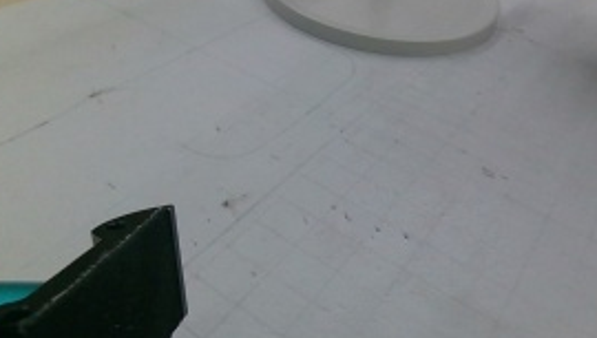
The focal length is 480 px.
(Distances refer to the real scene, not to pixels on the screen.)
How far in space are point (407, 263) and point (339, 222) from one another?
1.58 inches

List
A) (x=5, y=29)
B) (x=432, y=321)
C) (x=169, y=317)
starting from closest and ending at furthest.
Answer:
(x=169, y=317)
(x=432, y=321)
(x=5, y=29)

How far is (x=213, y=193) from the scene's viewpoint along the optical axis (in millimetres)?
249

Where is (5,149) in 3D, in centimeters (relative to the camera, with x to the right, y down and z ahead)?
(-14.7, -0.9, 26.7)

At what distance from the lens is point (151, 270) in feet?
0.282

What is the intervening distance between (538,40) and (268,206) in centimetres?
29.9

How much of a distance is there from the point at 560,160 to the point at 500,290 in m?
0.118

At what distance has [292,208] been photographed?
0.244 meters

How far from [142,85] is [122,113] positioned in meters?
0.030

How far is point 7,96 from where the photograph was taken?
0.982 ft

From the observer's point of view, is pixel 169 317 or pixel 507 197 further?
pixel 507 197

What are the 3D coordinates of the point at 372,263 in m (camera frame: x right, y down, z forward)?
(0.035, 0.044, 0.220)

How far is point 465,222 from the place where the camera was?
24.1 centimetres

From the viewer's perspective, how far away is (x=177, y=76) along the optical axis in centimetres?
32.4

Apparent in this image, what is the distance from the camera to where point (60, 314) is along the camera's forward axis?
0.214 ft

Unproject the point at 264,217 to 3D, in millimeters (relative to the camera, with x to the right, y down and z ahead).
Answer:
(-16, 24, 239)

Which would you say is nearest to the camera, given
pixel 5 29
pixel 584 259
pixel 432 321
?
pixel 432 321

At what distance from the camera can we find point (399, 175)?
0.265m

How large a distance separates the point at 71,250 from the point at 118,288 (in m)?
0.161

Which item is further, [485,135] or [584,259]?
[485,135]

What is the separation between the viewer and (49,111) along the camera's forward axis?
290mm

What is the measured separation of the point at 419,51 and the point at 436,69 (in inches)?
0.81

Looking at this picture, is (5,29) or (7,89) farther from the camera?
(5,29)
